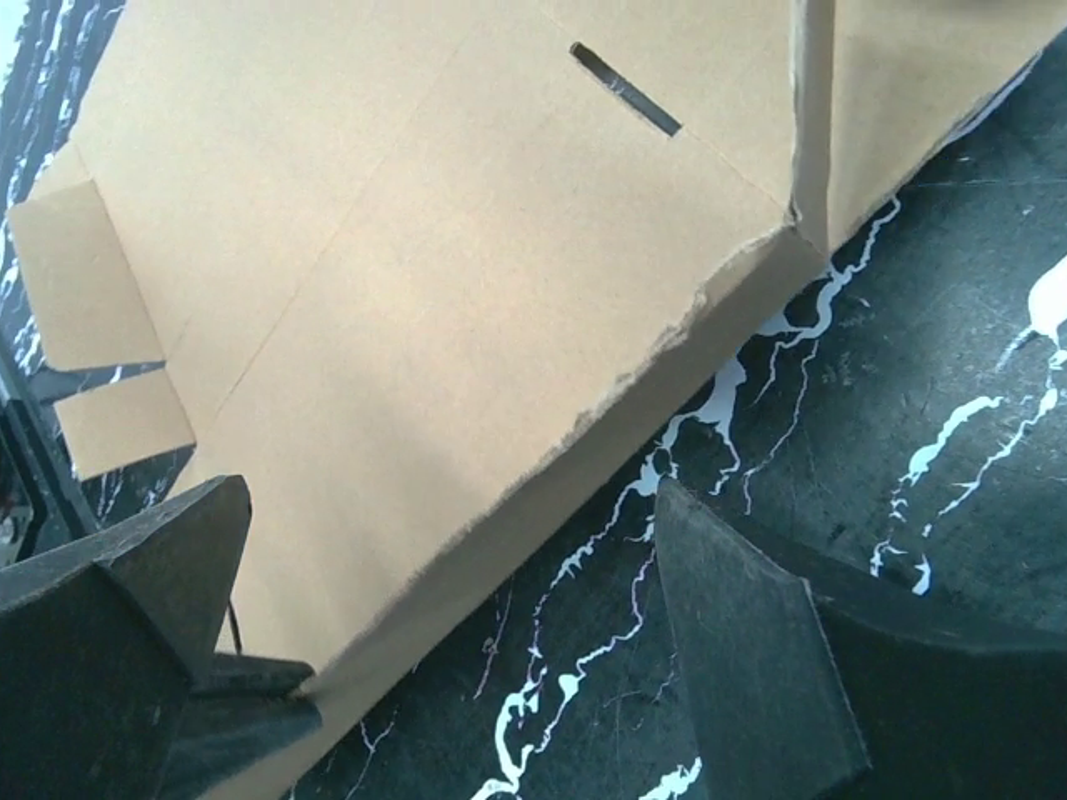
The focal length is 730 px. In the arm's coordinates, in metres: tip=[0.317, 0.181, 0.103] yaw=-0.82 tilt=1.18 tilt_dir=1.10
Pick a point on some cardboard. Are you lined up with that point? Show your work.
Cardboard: pixel (439, 242)
Where the gripper would land, going straight down: (638, 505)
Gap right in the image ≈ -0.070 m
Gap up in the image ≈ 0.098 m
Image right, in the arm's axes = (cos(yaw), sin(yaw)) = (cos(-0.82), sin(-0.82)) = (0.682, -0.731)
Image up, in the arm's axes = (-sin(yaw), cos(yaw)) = (0.731, 0.682)
Move = gap right × image right + gap up × image up = -0.070 × (0.682, -0.731) + 0.098 × (0.731, 0.682) = (0.024, 0.118) m
New position = tip + move = (0.317, 0.181) + (0.024, 0.118) = (0.341, 0.299) m
Length of the move = √(0.024² + 0.118²) = 0.120 m
Lined up (within 0.02 m)? 0.120 ≥ 0.02, so no
